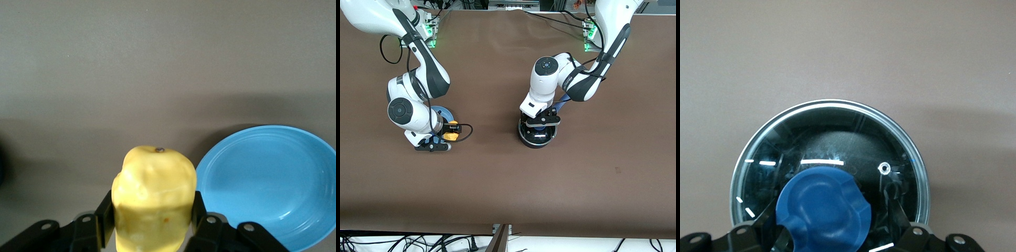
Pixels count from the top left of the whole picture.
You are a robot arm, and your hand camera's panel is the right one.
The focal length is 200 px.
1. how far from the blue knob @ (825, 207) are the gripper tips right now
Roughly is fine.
3 centimeters
